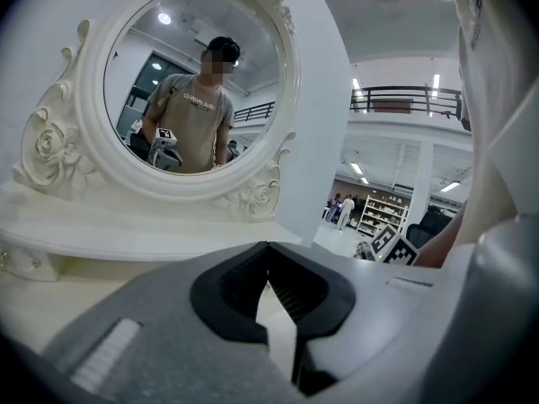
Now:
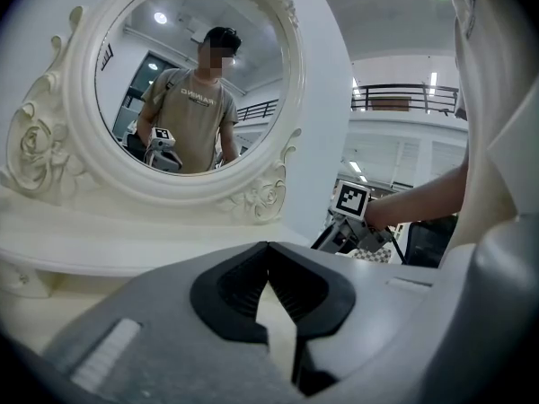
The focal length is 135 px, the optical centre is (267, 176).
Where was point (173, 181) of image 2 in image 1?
[174, 180]
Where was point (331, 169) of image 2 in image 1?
[327, 170]
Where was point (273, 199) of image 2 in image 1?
[267, 198]
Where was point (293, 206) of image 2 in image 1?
[288, 206]
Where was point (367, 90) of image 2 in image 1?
[369, 92]
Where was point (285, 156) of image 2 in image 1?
[279, 158]
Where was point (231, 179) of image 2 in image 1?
[226, 178]
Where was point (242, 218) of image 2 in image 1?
[237, 215]
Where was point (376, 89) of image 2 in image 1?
[378, 91]
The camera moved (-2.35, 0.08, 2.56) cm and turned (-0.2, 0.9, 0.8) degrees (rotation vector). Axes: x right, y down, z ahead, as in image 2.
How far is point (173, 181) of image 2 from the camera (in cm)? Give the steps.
Same point in image 1: (174, 180)
Lens distortion: too large to triangulate
Estimated depth ≈ 21.3 cm
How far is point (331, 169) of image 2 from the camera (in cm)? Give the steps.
Same point in image 1: (327, 170)
Lens distortion: small
Without the rotation = (327, 170) rotated by (0.2, -0.9, -0.8) degrees = (324, 169)
Parallax in x = 324 - 331 = -7 px, too small to triangulate
Estimated depth ≈ 76.1 cm
